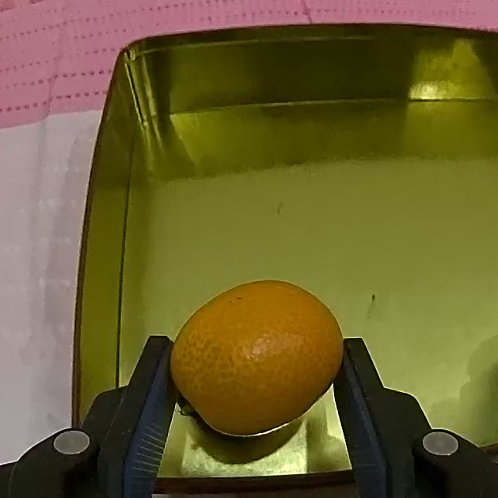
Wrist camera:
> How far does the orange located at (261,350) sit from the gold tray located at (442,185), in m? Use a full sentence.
The vector from the gold tray located at (442,185) to the orange located at (261,350) has a length of 0.150 meters.
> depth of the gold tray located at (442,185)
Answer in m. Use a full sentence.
The depth of the gold tray located at (442,185) is 0.215 meters.
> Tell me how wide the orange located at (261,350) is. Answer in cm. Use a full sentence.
The real-world width of the orange located at (261,350) is close to 3.8 centimeters.
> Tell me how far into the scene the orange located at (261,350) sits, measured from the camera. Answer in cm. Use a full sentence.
The camera sees the orange located at (261,350) at a depth of 10.0 centimeters.
